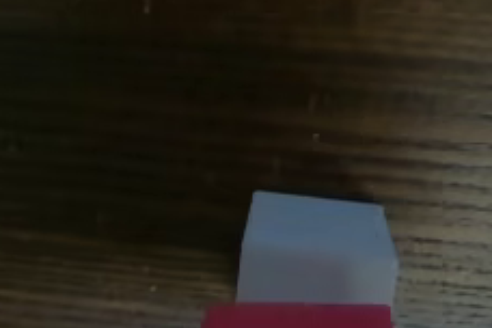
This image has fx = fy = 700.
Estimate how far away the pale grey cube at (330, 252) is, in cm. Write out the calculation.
Physical size ~ 2.5 cm
Edge pixels: (242, 245), (397, 259)
Size in pixels = sqrt((397 - 242)**2 + (259 - 245)**2) = 156 px
Depth = focal length * physical size / size in pixels = 700 * 2.5 / 156 = 11.2 cm
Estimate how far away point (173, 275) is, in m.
0.143
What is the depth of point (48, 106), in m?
0.136
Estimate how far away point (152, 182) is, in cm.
13.9
